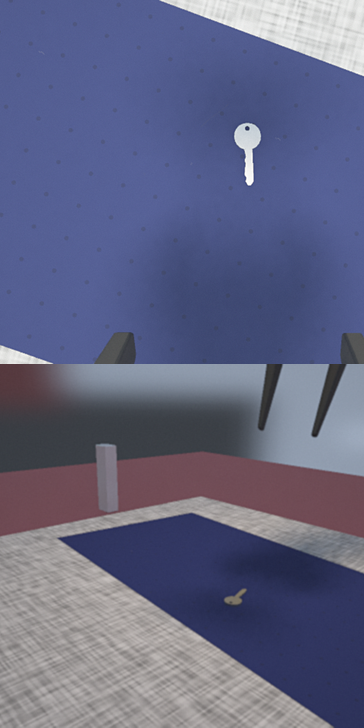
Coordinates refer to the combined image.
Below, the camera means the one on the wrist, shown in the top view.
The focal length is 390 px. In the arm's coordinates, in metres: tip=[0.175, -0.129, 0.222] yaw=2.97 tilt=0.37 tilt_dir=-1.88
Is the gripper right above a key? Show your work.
Key: pixel (248, 145)
Spot straight below the gripper: (229, 251)
Error right in the image ≈ 0.014 m
Error up in the image ≈ 0.084 m
Image right, in the arm's axes = (cos(yaw), sin(yaw)) = (cos(2.97), sin(2.97)) = (-0.985, 0.171)
Image up, in the arm's axes = (-sin(yaw), cos(yaw)) = (-0.171, -0.985)
Move = error right * image right + error up * image up = 0.014 * (-0.985, 0.171) + 0.084 * (-0.171, -0.985) = (-0.028, -0.080) m
Target = tip + move = (0.175, -0.129) + (-0.028, -0.080) = (0.147, -0.209) m
Length of the move = sqrt((-0.028)^2 + (-0.080)^2) = 0.085 m
Lined up (within 0.02 m)? 0.085 >= 0.02, so no
